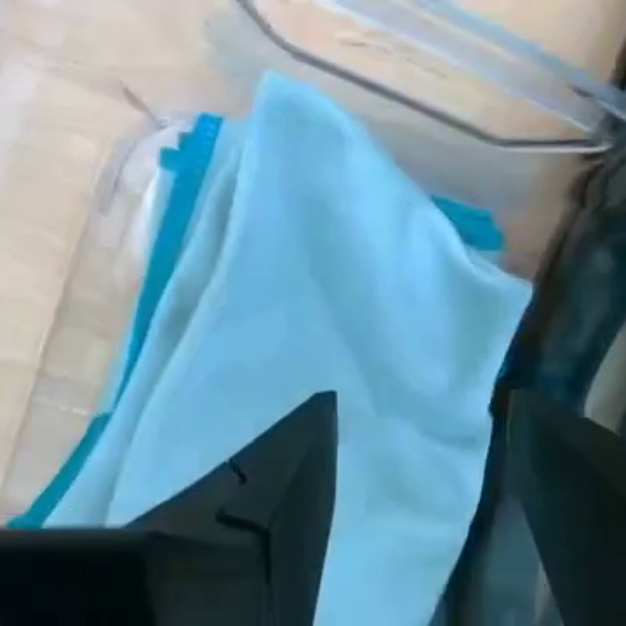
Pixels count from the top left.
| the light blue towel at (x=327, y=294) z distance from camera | 17.5 cm |
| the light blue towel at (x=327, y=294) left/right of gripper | left |
